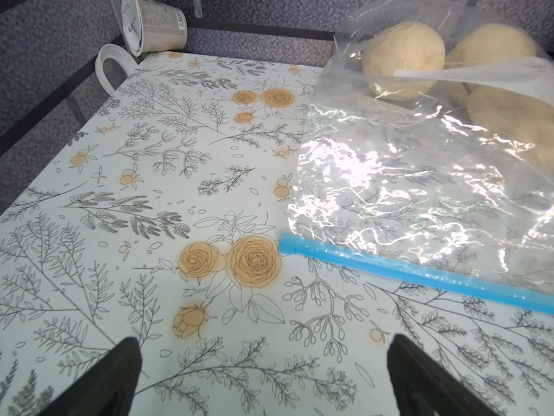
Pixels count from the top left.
### What's the distance to the pears at [404, 55] from the camera position?
Its depth is about 26.5 centimetres.

### What's the camera's distance to the zip-top bag at [404, 181]?
The camera is 19.0 centimetres from the zip-top bag at [404, 181].

### By what amount is the spot at pixel [157, 33] deeper than the spot at pixel [452, 399]?
The gap is 25.8 centimetres.

### How far does the camera sit from the spot at pixel [125, 276]?
17.3 centimetres or so.

### From the camera, how far is the spot at pixel [489, 345]?
Around 16.7 centimetres.

### What distance separates the spot at pixel [13, 352] from the camera?
Close to 14.2 centimetres.

